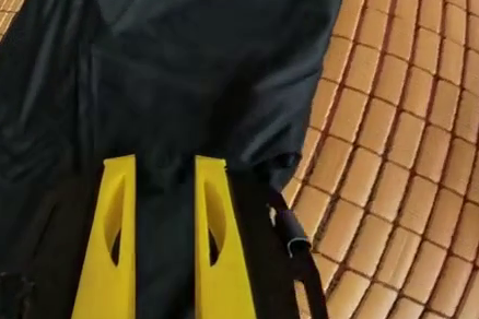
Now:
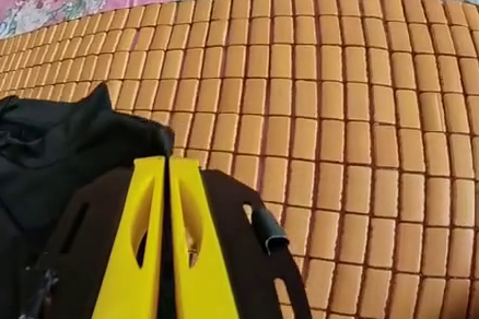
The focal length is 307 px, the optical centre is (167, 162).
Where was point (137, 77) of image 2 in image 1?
out of view
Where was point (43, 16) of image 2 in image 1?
out of view
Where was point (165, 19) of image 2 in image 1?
out of view
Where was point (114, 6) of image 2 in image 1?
out of view
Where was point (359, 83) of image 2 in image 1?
out of view
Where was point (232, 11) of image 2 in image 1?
out of view
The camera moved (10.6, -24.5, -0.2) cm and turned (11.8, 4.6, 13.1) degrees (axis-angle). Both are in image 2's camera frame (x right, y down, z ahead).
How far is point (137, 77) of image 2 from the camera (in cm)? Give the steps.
In image 1: out of view, so can't triangulate
Depth by eye ≈ 33.3 cm
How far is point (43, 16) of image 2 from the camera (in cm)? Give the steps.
In image 1: out of view, so can't triangulate
Depth by eye ≈ 46.7 cm
